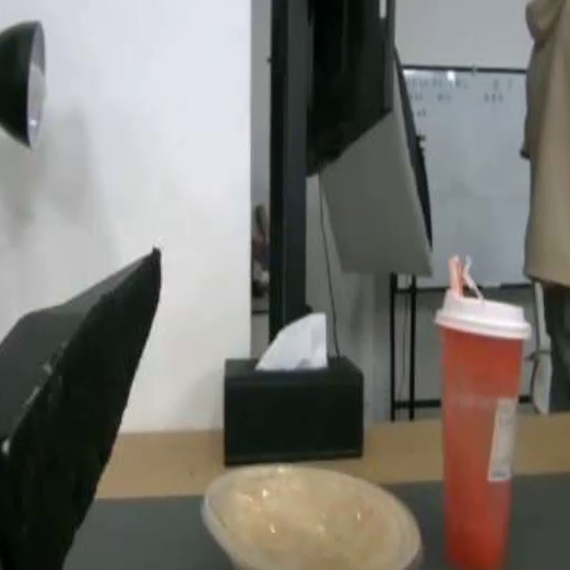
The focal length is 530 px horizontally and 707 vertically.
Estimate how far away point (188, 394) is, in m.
0.868
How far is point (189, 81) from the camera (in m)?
0.862
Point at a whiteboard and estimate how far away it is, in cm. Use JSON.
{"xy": [471, 111], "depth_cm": 286.3}
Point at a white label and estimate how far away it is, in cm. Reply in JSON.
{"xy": [503, 436], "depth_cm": 49.3}
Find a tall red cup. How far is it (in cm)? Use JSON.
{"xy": [485, 332], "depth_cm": 47.6}
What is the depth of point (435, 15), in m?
2.899
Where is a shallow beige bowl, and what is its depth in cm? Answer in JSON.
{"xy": [318, 543], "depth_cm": 49.2}
